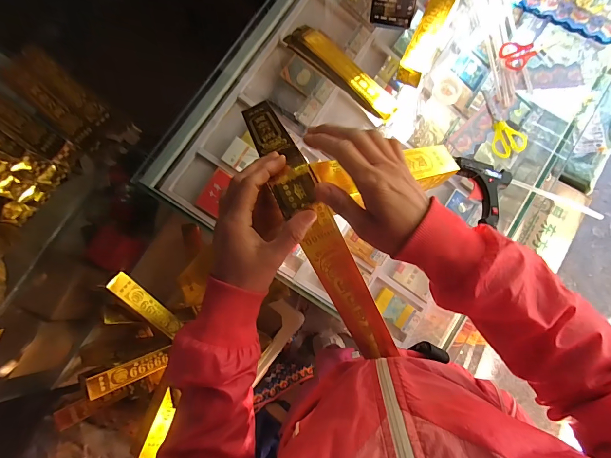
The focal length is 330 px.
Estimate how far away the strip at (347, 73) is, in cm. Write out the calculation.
Edges: (293, 30), (394, 112)
Actual size ≈ 23.2 cm
Size in the image = sqrt((394 - 293)^2 + (112 - 30)^2) = 130 px
Depth = focal length * actual size / size in the image = 330 * 23.2 / 130 = 58.9 cm
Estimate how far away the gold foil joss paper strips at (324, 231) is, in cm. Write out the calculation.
Edges: (253, 105), (380, 357)
Actual size ≈ 32.5 cm
Size in the image = sqrt((380 - 253)^2 + (357 - 105)^2) = 282 px
Depth = focal length * actual size / size in the image = 330 * 32.5 / 282 = 38.0 cm
